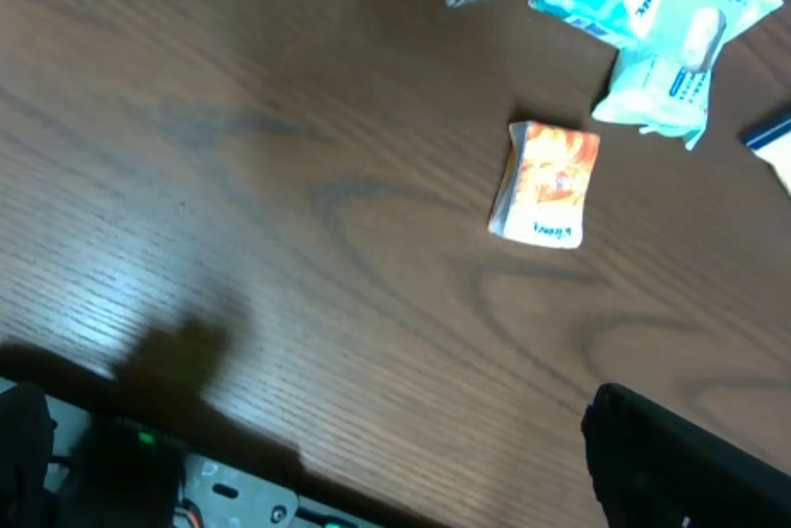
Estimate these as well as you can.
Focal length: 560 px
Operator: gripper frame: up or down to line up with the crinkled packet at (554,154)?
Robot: down
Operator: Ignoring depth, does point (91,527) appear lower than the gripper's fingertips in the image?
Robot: Yes.
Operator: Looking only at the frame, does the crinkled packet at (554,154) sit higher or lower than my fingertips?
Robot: Higher.
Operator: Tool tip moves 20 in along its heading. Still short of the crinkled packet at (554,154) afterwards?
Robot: No.
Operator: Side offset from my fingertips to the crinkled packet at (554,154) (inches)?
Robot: 5.7 to the right
